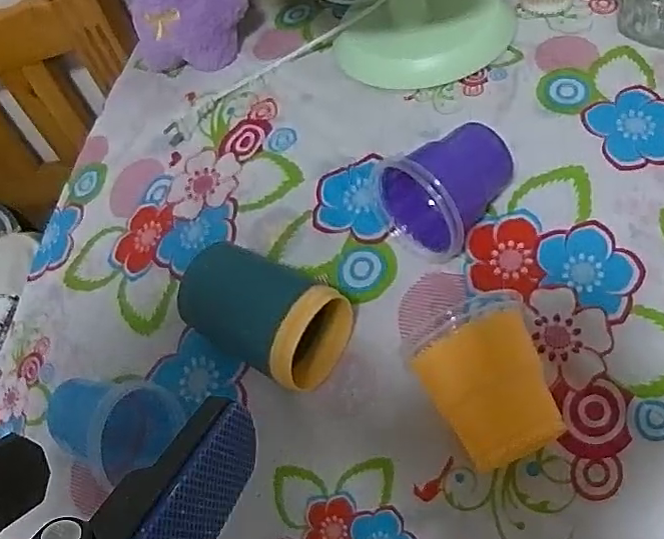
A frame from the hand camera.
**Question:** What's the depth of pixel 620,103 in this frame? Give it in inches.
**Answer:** 17.5 inches

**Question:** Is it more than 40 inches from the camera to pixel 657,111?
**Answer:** no

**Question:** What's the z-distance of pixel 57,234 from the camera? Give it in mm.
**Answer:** 553 millimeters

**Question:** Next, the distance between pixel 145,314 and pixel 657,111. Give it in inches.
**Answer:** 17.2 inches

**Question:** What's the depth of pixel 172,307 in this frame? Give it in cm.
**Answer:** 46.5 centimeters

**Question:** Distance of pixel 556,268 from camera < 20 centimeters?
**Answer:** no

